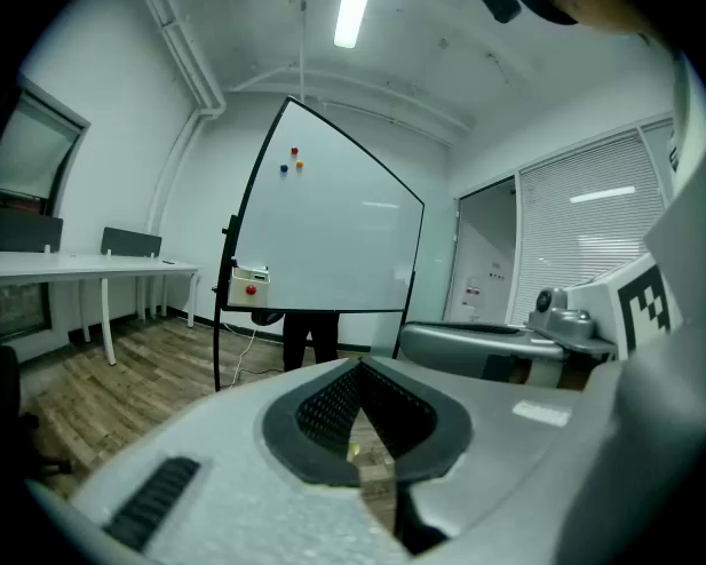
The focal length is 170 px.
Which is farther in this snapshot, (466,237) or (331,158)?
(466,237)

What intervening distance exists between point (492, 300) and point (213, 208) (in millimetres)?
3609

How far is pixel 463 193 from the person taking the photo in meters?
1.911

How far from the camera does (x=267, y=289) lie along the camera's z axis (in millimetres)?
528

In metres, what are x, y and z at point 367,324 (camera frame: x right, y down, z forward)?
(0.194, 0.547, 2.213)

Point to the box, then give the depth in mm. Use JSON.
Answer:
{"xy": [250, 286], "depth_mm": 479}

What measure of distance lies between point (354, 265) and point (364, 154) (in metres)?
0.617

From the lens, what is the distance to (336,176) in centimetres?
72.4

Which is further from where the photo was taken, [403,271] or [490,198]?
[490,198]

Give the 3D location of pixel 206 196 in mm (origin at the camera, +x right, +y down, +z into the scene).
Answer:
(-1883, -1094, 1668)

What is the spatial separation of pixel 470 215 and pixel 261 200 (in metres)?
2.488

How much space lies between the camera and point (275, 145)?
0.517 metres

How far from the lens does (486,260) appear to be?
182.7 cm

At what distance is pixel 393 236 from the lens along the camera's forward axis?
107.3cm

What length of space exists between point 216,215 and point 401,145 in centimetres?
268.9

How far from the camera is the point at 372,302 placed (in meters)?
1.047

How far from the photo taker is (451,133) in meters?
1.972

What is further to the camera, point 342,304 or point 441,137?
point 441,137
